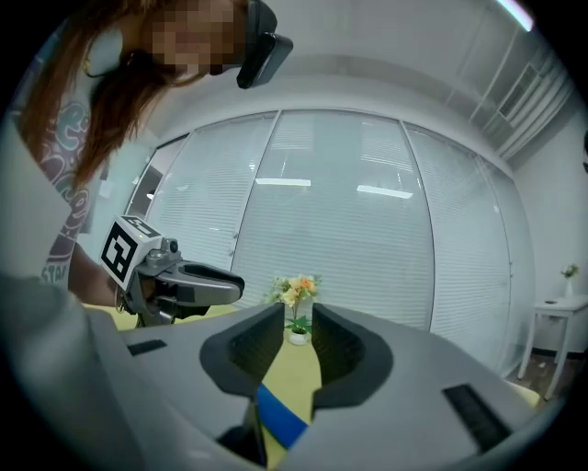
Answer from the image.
Where along the depth axis is the point at x=311, y=137, counting from the camera? Answer: 87.4 cm
Q: distance between the point at x=311, y=137 and the point at x=222, y=229? Answer: 86.9 cm
Who's farther from the camera here, the point at x=222, y=229 or the point at x=190, y=294? Answer: the point at x=222, y=229
Quick one: depth of the point at x=236, y=253? Answer: 70.8 cm
So how far away from us is the point at x=320, y=156 in this picture? Answer: 81.2 cm
The point at x=190, y=294 is how far from the point at x=320, y=156? Answer: 93.2 cm
